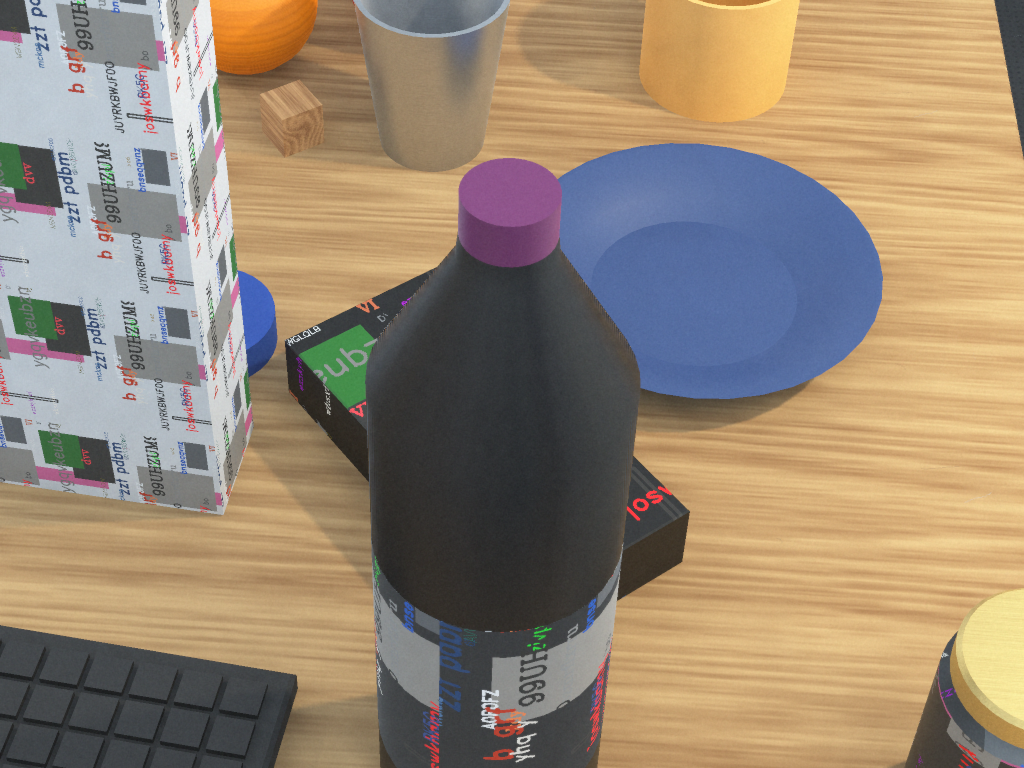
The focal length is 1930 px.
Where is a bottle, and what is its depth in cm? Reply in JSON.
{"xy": [498, 492], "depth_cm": 59.0}
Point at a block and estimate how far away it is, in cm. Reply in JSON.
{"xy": [292, 118], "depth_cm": 102.4}
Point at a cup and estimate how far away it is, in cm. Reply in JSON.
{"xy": [432, 76], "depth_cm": 97.8}
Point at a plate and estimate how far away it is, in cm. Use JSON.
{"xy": [720, 266], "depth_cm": 98.6}
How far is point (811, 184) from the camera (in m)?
1.002
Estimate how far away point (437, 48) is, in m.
0.962
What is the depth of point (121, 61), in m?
0.687
